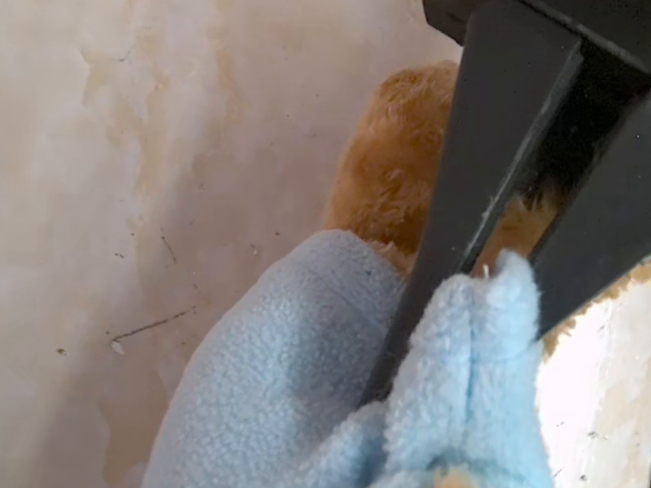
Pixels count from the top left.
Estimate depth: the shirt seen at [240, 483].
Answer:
About 11.7 centimetres.
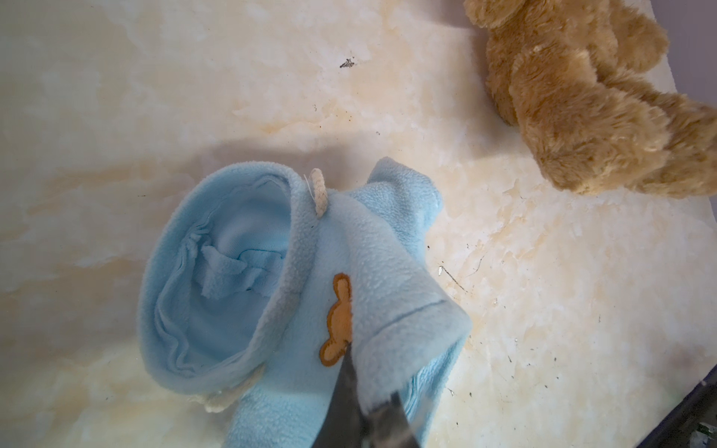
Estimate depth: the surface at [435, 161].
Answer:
About 22.6 centimetres.
